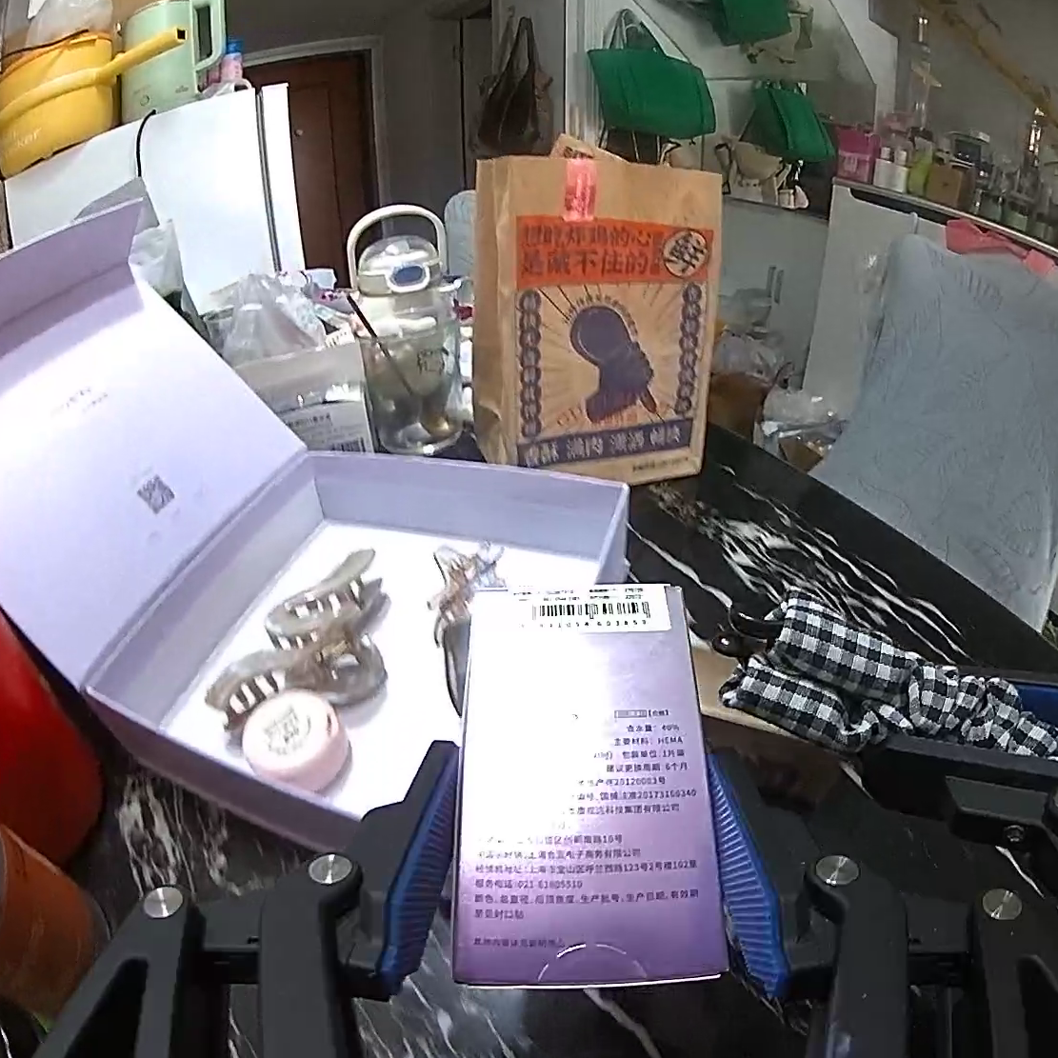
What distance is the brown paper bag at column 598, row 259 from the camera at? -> 31.0 centimeters.
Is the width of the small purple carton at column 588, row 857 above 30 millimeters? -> Yes.
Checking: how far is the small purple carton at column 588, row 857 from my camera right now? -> 10.1 centimeters.
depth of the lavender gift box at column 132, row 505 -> 25.2 centimeters.
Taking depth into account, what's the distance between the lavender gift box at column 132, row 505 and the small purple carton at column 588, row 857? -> 30.7 centimeters.
